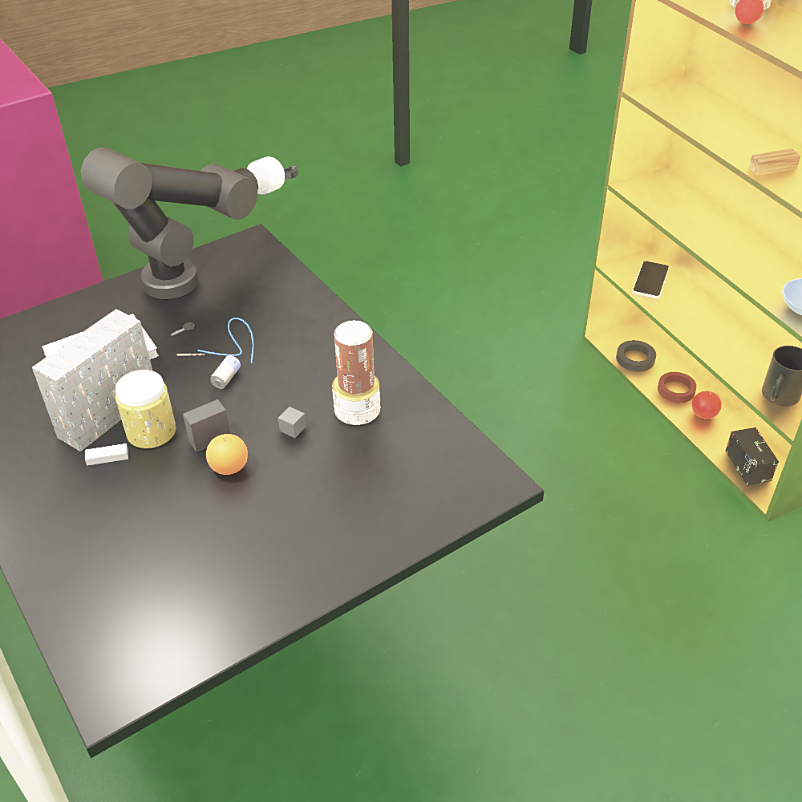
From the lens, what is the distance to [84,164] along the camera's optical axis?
1.845m

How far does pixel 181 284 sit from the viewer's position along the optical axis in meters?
2.049

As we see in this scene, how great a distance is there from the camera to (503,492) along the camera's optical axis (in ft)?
5.450

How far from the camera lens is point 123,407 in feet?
5.514

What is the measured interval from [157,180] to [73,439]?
0.532 meters

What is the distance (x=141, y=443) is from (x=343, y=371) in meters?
0.383

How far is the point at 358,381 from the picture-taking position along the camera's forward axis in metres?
1.714

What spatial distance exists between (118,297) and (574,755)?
1.346 meters

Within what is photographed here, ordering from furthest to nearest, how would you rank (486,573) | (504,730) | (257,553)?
(486,573) > (504,730) > (257,553)

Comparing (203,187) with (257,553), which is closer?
(257,553)

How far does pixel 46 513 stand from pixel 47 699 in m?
0.674

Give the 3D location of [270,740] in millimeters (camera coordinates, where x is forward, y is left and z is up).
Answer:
(2032, 271, -707)

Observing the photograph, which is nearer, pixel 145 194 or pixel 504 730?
pixel 145 194

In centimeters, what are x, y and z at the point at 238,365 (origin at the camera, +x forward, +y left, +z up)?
(187.8, 31.2, 6.9)

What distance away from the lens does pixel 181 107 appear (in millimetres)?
4098

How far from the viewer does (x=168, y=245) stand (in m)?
1.979

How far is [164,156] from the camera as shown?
379.7 cm
